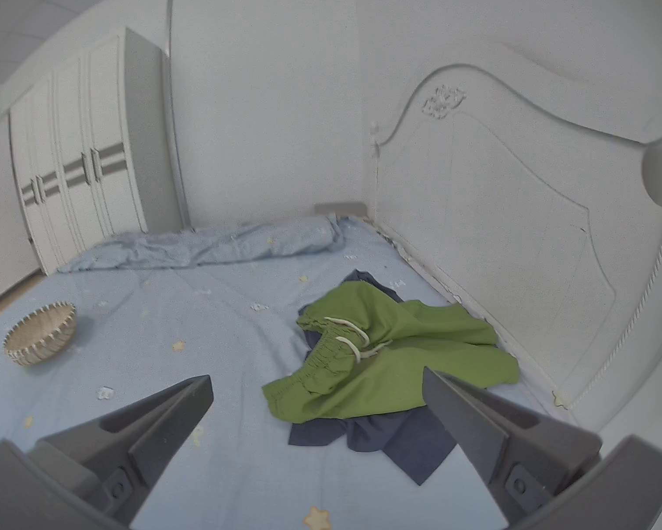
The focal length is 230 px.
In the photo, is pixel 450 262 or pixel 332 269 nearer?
pixel 450 262

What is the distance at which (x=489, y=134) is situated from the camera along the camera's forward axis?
408 mm

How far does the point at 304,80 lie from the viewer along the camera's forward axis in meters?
1.433

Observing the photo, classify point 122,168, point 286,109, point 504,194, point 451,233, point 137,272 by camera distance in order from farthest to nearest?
point 286,109 > point 122,168 > point 137,272 > point 451,233 > point 504,194

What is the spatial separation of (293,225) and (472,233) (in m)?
0.743

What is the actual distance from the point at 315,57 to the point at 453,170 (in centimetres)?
160.5

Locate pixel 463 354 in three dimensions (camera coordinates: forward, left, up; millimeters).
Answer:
(386, -257, -170)

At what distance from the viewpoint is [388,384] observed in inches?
12.58

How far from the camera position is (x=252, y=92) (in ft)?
4.651

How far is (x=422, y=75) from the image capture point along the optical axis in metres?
0.596

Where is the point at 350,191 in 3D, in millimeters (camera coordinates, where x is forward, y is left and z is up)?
(1850, -168, 614)

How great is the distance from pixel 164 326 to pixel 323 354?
1.485ft

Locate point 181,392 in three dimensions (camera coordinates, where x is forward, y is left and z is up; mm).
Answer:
(64, 53, -46)

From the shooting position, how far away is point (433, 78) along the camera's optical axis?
1.781 ft

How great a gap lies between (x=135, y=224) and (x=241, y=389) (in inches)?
61.98

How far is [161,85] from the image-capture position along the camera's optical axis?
1213 mm

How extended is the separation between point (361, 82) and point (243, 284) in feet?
5.513

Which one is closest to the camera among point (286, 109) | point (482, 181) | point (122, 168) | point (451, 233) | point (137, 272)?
point (482, 181)

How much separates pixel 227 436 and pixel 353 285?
380 millimetres

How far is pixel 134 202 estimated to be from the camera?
45.97 inches

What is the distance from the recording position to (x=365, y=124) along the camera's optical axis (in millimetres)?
1494

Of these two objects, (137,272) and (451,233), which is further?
(137,272)

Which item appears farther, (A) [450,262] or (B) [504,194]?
(A) [450,262]
